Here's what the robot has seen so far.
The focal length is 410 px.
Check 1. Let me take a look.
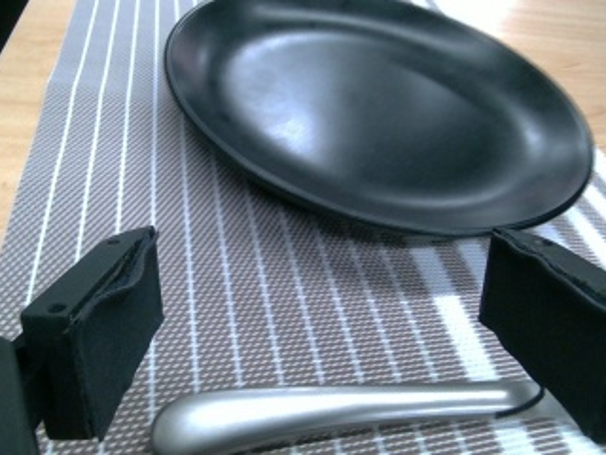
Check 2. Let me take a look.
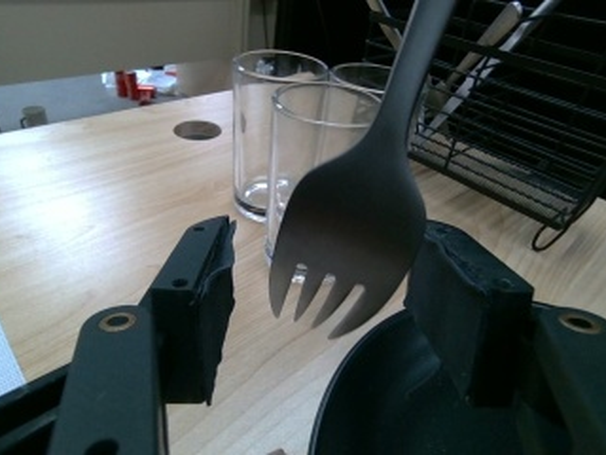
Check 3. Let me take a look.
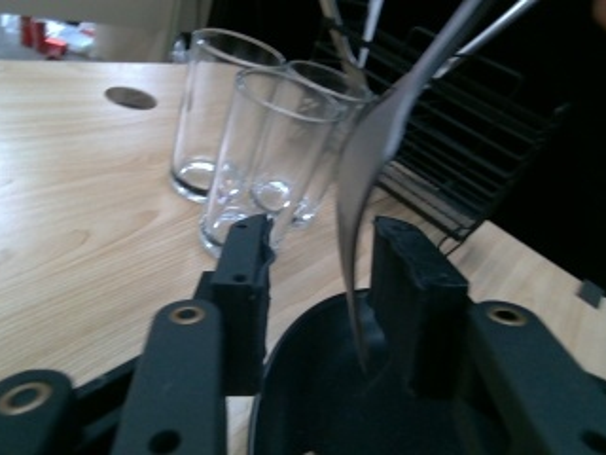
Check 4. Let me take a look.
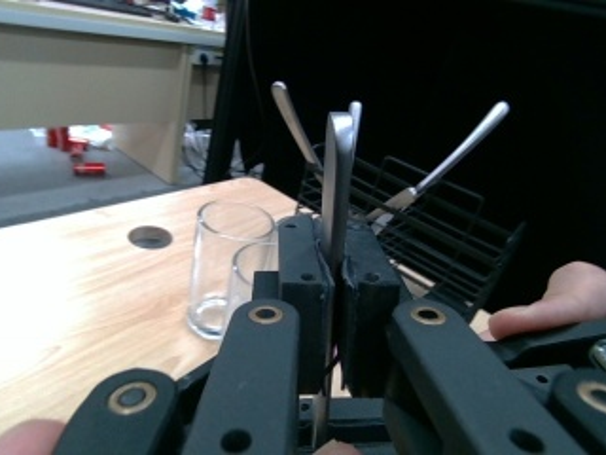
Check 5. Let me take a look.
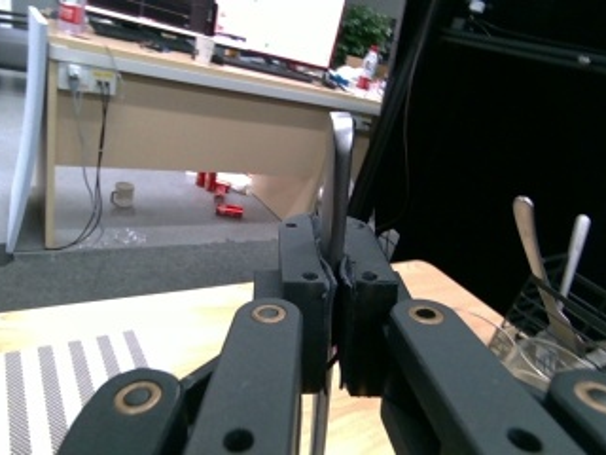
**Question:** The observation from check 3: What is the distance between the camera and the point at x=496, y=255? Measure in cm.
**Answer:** 41.5

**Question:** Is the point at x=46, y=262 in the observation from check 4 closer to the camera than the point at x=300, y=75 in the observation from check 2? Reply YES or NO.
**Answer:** NO

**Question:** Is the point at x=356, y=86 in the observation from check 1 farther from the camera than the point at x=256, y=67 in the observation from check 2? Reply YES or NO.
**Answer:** NO

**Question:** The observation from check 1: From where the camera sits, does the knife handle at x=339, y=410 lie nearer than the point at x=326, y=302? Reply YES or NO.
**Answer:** YES

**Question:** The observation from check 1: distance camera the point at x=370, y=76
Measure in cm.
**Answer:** 24.7

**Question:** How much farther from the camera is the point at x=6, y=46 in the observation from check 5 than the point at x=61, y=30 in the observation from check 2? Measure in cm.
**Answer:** 155.5

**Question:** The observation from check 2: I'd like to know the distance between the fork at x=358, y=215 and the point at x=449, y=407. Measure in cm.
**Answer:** 15.5

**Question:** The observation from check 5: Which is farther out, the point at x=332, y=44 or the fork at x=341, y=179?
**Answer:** point at x=332, y=44

